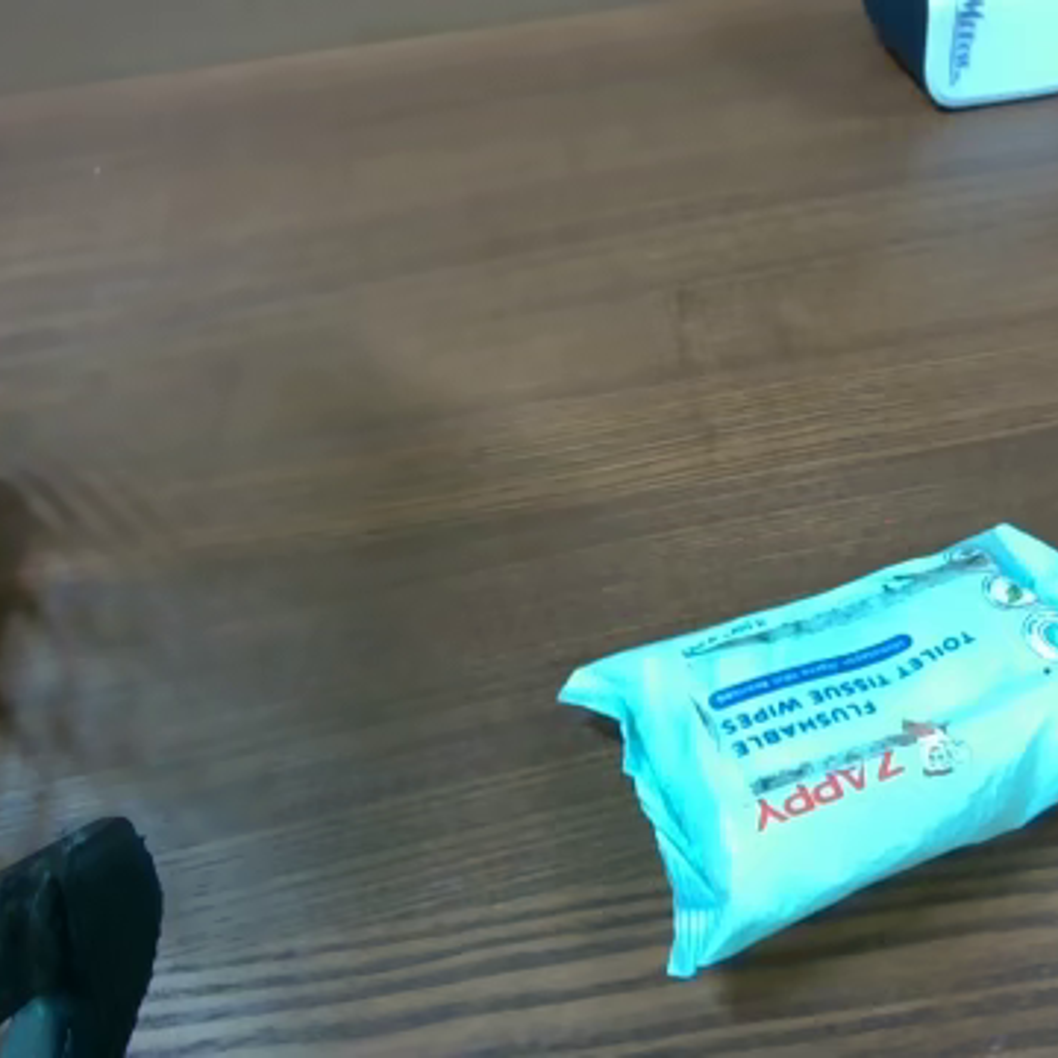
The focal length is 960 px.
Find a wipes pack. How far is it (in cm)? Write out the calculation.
Location: (900, 739)
Edge pixels: (839, 588), (954, 849)
Span in the image = sqrt((954 - 839)^2 + (849 - 588)^2) = 285 px
True span: about 6.5 cm
Distance = focal length * true span / span in the image = 960 * 6.5 / 285 = 21.9 cm
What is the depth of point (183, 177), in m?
0.455
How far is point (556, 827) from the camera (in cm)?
23.2
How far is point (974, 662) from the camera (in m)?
0.213
